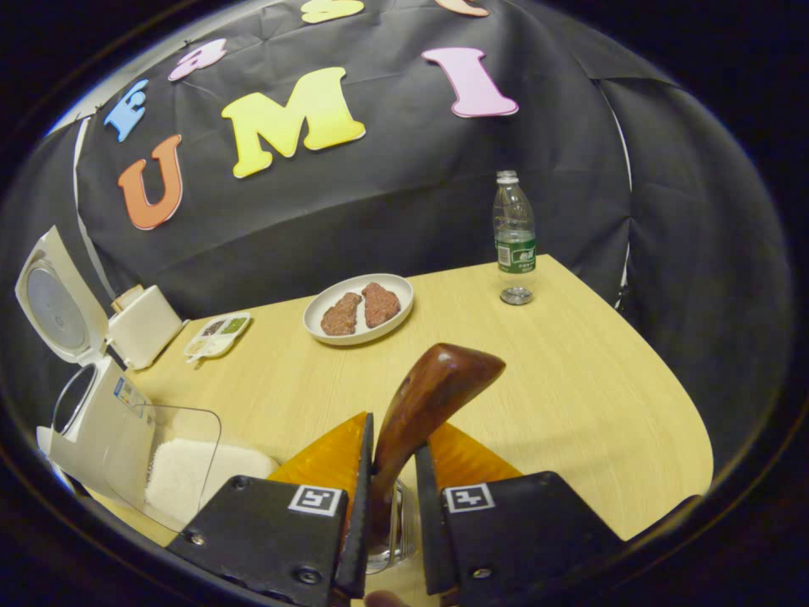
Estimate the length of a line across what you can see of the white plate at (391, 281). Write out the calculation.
True size ≈ 20.4 cm
Edges: (305, 327), (413, 291)
Apparent size = √((413 − 305)² + (327 − 291)²) = 114 px
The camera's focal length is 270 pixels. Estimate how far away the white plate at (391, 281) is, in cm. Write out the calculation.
Depth = focal length × true size ÷ apparent size = 270 × 20.4 ÷ 114 = 48.3 cm
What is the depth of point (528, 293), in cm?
37.4
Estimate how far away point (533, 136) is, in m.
0.460
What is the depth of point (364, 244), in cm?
63.4
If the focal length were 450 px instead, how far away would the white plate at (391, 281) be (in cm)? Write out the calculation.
Depth = focal length × true size ÷ apparent size = 450 × 20.4 ÷ 114 = 80.5 cm
